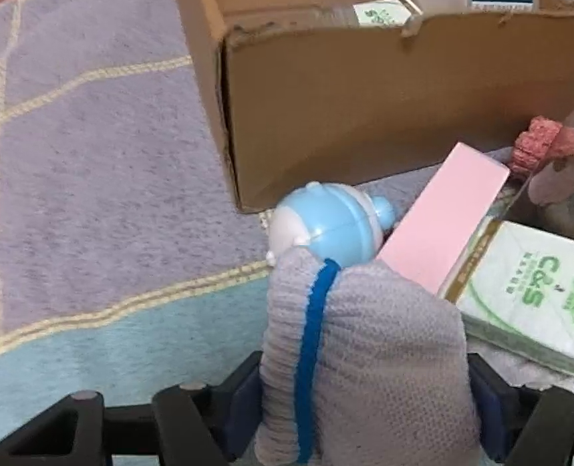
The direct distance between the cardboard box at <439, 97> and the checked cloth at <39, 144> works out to 21.8 centimetres.
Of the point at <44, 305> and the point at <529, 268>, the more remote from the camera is the point at <44, 305>.
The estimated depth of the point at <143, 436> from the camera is 9.1 centimetres.
